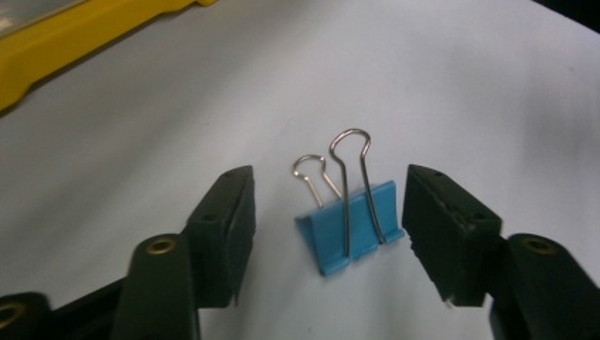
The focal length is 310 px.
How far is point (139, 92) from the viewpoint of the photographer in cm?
15.4

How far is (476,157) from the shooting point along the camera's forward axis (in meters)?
0.178

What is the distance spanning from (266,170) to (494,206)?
0.122 metres

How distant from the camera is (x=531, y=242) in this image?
0.216 ft

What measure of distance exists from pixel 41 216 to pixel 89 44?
84 mm

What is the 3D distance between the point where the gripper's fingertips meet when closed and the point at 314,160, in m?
0.043

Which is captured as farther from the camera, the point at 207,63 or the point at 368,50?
the point at 368,50

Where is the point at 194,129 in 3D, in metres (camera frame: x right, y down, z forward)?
(-0.051, -0.020, 0.150)

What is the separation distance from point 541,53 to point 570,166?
11.3cm

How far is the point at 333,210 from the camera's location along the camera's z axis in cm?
12.0

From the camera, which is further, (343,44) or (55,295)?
(343,44)

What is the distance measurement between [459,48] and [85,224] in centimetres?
25.7

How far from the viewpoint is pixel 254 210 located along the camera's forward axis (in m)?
0.098

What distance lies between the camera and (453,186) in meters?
0.085

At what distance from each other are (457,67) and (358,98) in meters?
0.091

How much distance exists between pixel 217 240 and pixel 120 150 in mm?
96

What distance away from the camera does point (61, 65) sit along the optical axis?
141 millimetres

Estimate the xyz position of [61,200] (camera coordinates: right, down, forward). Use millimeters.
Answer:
(-95, 12, 121)

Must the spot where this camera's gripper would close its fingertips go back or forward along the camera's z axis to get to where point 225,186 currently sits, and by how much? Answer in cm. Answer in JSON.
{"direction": "back", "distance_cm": 2.8}

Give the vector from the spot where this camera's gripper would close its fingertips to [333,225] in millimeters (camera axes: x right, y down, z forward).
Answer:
(3, 15, 8)

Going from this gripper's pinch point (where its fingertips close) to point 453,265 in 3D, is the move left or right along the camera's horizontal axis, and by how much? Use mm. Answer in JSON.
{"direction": "right", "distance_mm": 27}

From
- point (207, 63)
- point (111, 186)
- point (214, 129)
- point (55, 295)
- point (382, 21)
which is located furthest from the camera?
point (382, 21)

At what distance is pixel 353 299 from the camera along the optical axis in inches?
4.90

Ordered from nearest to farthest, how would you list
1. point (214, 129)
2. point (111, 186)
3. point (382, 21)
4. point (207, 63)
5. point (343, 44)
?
point (111, 186) < point (214, 129) < point (207, 63) < point (343, 44) < point (382, 21)

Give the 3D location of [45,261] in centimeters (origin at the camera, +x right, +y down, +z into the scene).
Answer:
(-9.2, 3.3, 11.0)

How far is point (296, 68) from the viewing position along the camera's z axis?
0.185m

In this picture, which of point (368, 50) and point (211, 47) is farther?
point (368, 50)
